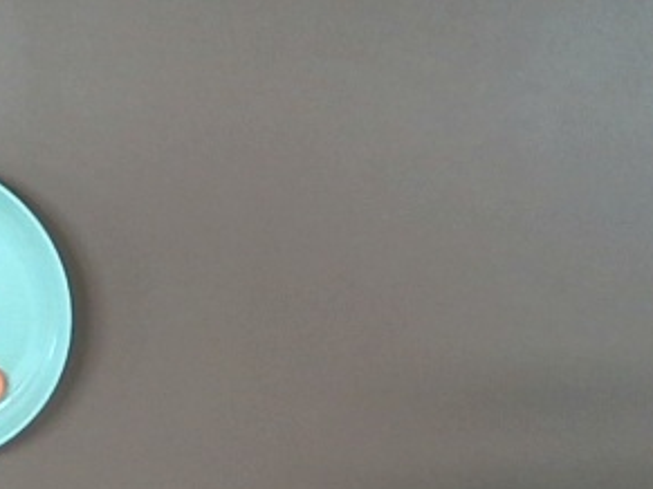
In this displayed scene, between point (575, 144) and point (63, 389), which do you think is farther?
point (575, 144)

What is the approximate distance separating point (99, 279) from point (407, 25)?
0.818 feet

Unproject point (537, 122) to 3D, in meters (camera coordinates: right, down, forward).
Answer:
(0.129, -0.075, 0.582)

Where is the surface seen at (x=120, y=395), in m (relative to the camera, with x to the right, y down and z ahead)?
(-0.136, 0.100, 0.556)

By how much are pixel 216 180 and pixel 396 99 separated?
123 millimetres

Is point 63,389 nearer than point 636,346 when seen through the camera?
Yes

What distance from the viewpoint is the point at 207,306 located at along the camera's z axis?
1.836 ft

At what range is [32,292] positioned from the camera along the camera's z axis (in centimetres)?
53.3

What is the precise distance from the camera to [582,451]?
23.76 inches

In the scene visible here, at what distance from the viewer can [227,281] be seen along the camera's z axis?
560 mm

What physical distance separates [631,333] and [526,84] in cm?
17.7

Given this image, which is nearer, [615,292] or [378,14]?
[378,14]

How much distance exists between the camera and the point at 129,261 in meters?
0.550

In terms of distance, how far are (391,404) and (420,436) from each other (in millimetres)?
30

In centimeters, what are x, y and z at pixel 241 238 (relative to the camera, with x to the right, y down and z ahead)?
(-5.6, -0.3, 56.0)

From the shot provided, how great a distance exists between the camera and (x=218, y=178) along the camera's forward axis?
21.84 inches

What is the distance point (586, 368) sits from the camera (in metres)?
0.600

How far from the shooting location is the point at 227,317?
0.562 meters

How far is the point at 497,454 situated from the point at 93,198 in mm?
317

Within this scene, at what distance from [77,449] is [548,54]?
1.291ft

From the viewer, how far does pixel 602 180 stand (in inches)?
23.26
